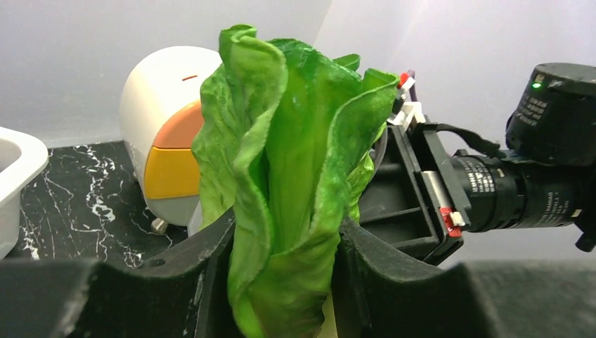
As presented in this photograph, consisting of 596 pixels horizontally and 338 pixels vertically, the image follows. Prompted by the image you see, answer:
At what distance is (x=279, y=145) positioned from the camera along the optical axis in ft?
0.296

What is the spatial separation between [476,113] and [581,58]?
0.170 m

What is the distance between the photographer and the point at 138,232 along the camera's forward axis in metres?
0.464

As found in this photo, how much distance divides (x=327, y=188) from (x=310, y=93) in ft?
0.096

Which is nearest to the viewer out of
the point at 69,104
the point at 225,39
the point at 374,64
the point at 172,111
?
the point at 225,39

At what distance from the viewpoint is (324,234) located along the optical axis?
0.082 m

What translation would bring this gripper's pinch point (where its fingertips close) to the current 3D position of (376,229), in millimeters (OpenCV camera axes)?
(56, 19, 48)

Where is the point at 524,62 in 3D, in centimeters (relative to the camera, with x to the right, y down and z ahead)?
(42.3, -19.9, 54.6)

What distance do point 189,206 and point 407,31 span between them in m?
0.596

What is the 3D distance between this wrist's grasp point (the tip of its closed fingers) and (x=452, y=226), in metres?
0.103

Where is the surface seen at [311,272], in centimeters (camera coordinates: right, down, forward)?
(0.5, 3.0, 9.0)

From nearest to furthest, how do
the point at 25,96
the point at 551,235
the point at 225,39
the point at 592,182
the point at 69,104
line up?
the point at 225,39
the point at 592,182
the point at 25,96
the point at 69,104
the point at 551,235

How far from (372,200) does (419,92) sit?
56.1 cm

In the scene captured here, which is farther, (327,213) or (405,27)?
(405,27)

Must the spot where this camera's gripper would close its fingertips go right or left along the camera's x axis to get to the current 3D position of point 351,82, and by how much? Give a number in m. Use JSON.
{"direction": "right", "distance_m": 0.020}

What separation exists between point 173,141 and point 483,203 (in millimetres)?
323

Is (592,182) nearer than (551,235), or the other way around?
(592,182)

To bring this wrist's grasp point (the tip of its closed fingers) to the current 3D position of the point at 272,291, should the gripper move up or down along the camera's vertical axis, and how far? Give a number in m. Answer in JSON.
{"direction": "down", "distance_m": 0.018}

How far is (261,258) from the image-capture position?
0.084 m

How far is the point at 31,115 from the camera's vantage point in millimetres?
503

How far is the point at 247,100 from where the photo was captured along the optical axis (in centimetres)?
9.5

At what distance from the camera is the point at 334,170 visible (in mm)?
85

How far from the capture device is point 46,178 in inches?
18.83

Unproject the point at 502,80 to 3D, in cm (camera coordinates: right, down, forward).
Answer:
(40.1, -17.4, 57.3)

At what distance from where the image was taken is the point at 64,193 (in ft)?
1.537

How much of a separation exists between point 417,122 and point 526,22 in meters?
0.507

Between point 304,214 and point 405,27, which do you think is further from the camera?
point 405,27
